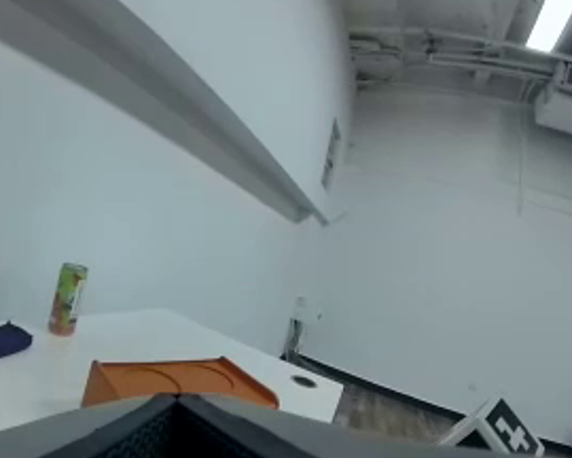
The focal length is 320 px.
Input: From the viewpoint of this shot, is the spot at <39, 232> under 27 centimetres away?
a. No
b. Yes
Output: a. No
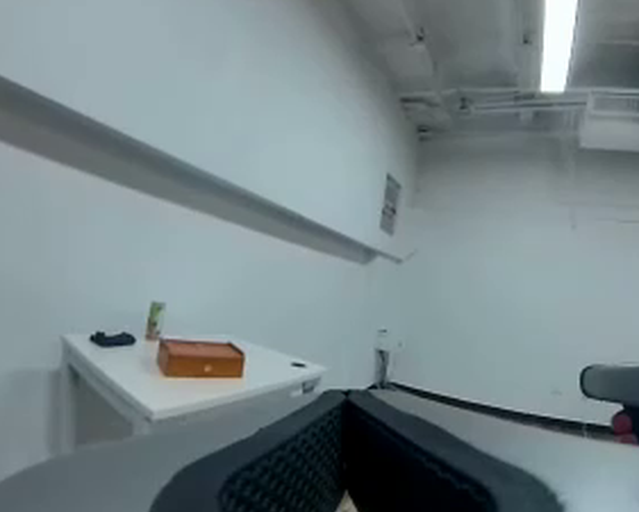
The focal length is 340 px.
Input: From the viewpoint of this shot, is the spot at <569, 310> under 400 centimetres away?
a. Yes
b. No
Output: a. Yes
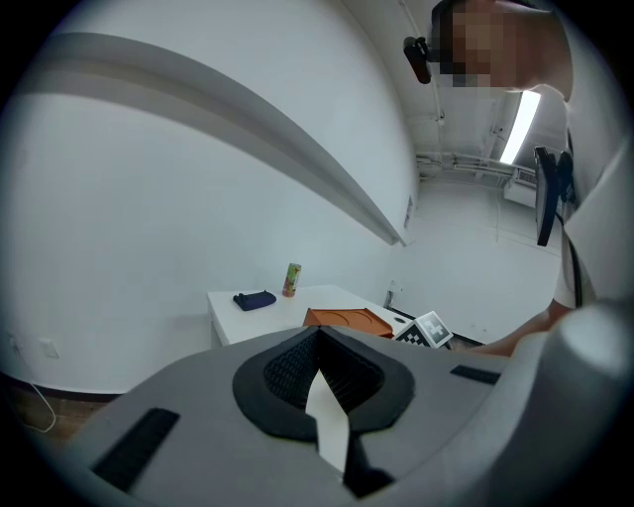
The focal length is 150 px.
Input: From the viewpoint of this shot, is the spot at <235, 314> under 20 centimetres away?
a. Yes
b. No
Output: b. No
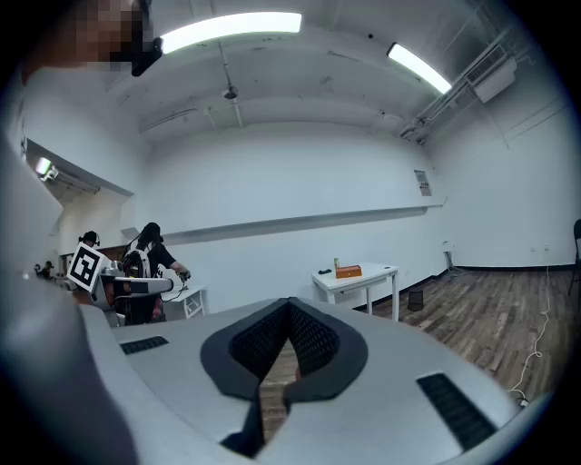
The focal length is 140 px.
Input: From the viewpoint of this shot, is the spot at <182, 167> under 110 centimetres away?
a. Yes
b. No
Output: b. No
